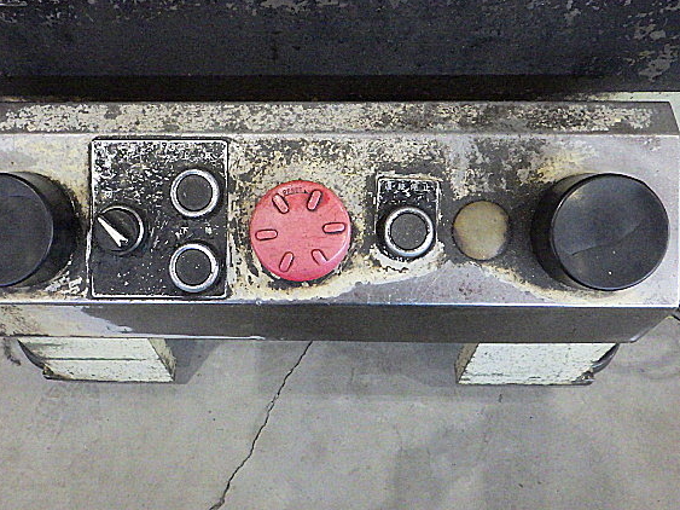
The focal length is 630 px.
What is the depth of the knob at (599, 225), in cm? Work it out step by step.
Endpoints: (531, 232), (669, 232)
Physical size ≈ 8.6 cm
Size in pixels = 669 − 531 = 138 px
Depth = focal length × physical size / size in pixels = 630 × 8.6 / 138 = 39.3 cm
